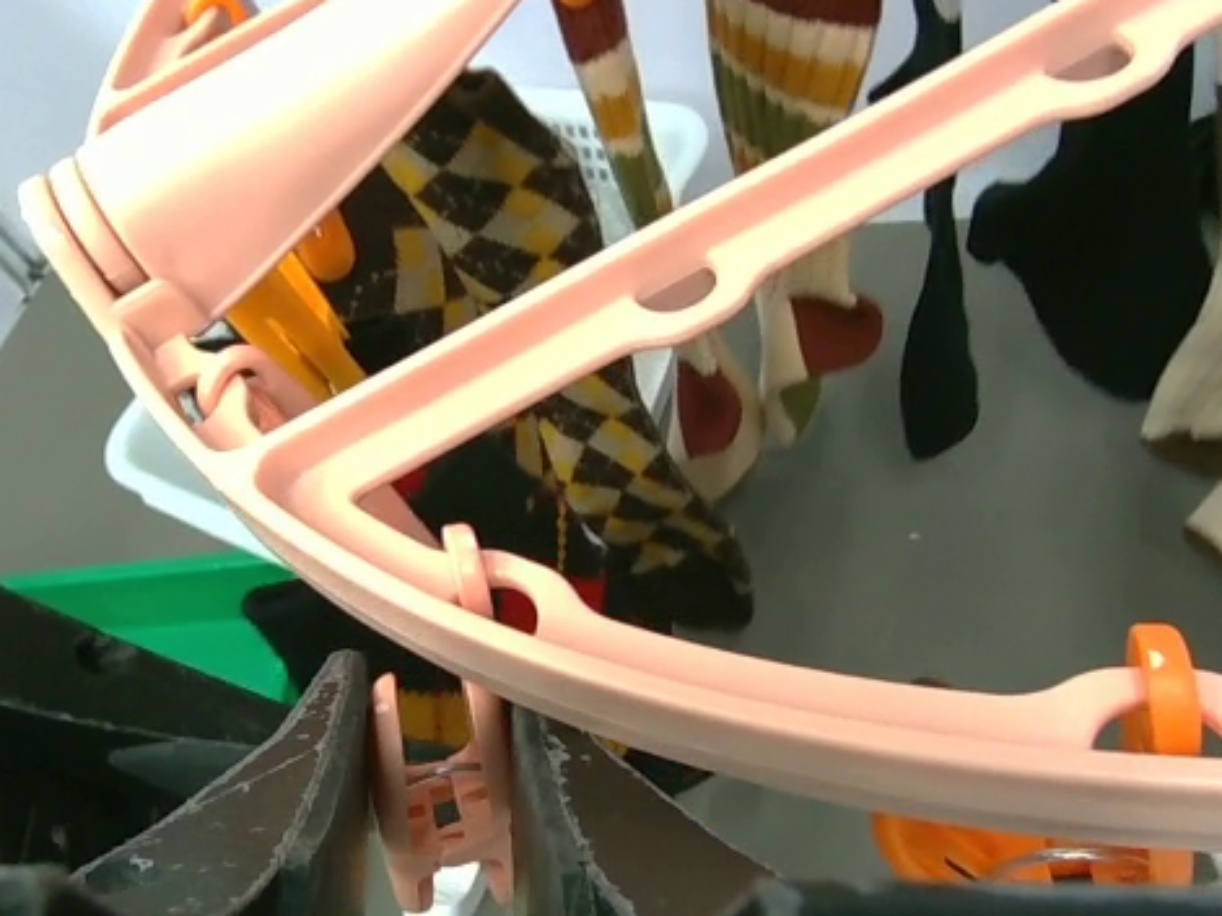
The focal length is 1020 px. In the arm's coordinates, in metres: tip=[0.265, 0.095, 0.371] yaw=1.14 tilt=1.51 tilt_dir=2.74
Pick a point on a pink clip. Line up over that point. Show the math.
Pink clip: pixel (437, 805)
Where the gripper would land: (449, 678)
Gap right in the image ≈ 0.000 m
Gap up in the image ≈ -0.022 m
Image right, in the arm's axes = (cos(yaw), sin(yaw)) = (cos(1.14), sin(1.14)) = (0.418, 0.909)
Image up, in the arm's axes = (-sin(yaw), cos(yaw)) = (-0.909, 0.418)
Move = gap right * image right + gap up * image up = 0.000 * (0.418, 0.909) + (-0.022) * (-0.909, 0.418) = (0.020, -0.009) m
New position = tip + move = (0.265, 0.095) + (0.020, -0.009) = (0.285, 0.086) m
Length of the move = sqrt(0.020^2 + (-0.009)^2) = 0.022 m
Lined up to begin with (within 0.02 m)? 0.022 >= 0.02, so no
